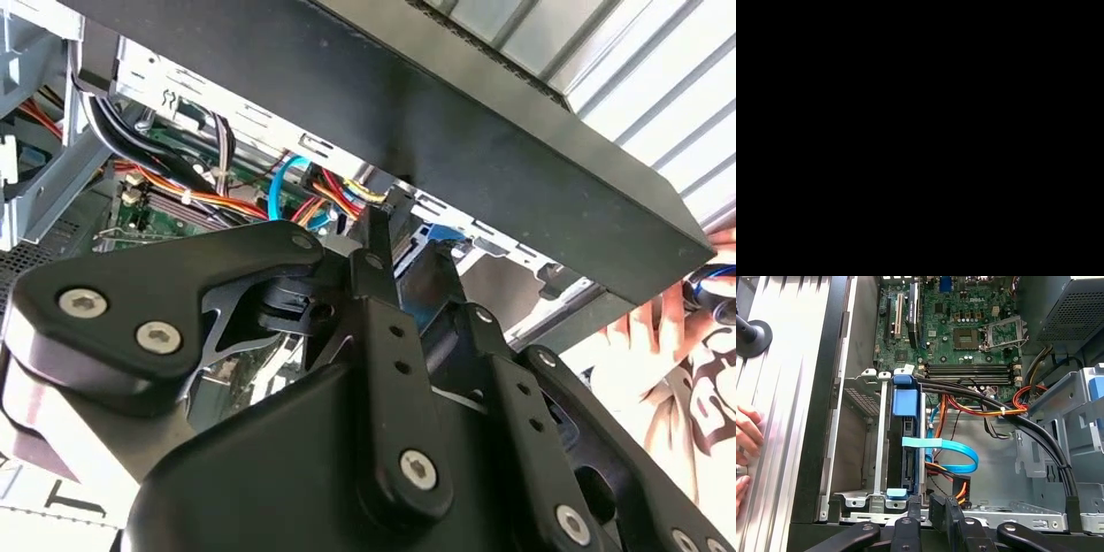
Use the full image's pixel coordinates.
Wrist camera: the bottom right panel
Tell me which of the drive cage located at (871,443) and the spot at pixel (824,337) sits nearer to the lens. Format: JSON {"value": "spot at pixel (824,337)"}
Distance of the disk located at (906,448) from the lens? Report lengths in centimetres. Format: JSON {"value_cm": 20.9}
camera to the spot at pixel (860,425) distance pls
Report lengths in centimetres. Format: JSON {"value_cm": 34.4}
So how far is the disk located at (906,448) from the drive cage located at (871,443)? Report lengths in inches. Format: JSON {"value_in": 6.7}
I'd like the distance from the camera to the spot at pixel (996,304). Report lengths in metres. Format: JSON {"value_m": 0.404}
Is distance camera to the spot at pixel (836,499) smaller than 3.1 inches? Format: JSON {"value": false}
